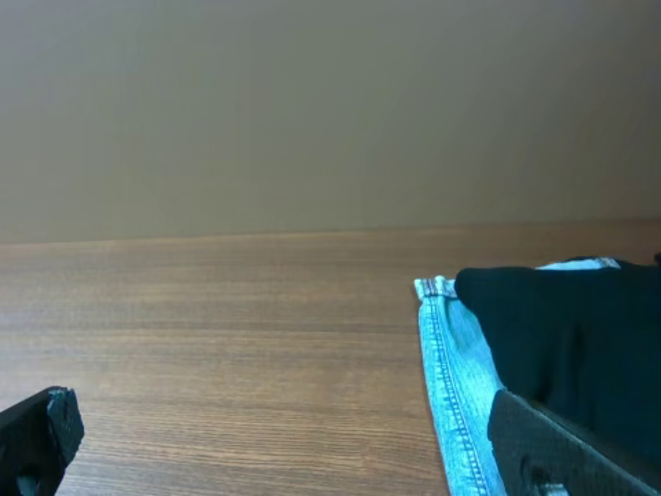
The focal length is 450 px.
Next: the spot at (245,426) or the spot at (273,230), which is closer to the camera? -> spot at (245,426)
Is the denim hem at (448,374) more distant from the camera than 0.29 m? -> Yes.
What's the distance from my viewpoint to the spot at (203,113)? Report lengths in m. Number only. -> 0.554
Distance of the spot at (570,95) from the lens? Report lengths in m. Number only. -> 0.529
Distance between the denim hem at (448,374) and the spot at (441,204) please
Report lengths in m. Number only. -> 0.291
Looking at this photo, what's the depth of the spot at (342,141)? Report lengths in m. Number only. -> 0.565
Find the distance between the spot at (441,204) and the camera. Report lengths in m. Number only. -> 0.600
